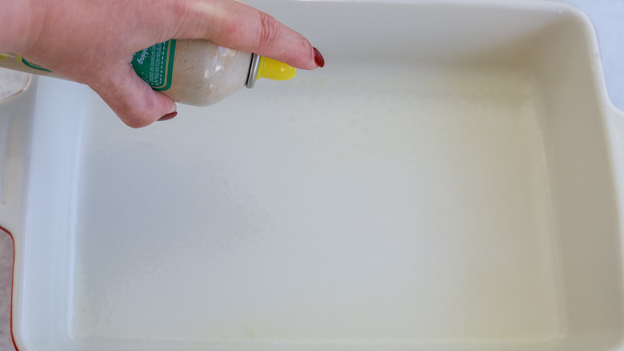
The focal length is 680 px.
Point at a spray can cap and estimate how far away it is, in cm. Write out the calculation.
Pixel: (268, 70)
Edge pixels: (250, 70), (296, 70)
Apparent size = 296 - 250 = 46 px
True size ≈ 2.8 cm
Distance = focal length · true size / apparent size = 680 · 2.8 / 46 = 41.4 cm
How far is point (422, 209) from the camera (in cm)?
53.3
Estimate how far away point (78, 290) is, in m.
0.509
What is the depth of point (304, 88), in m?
0.555
